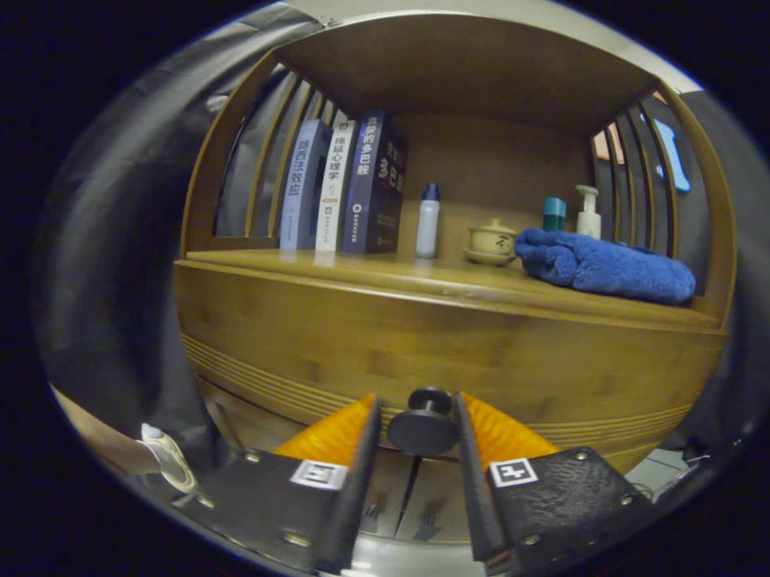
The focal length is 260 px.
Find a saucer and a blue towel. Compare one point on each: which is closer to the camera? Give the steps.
Saucer: pixel (481, 257), depth ≈ 38.3 cm
Blue towel: pixel (577, 261), depth ≈ 17.9 cm
Comparison: 17.9 < 38.3
Closer to the camera: blue towel
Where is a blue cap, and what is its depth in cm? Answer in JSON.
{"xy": [553, 203], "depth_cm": 36.4}
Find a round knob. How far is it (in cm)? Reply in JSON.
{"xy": [420, 429], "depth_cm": 10.9}
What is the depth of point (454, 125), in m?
0.43
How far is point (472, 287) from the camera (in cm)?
14.2
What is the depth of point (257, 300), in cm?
14.8
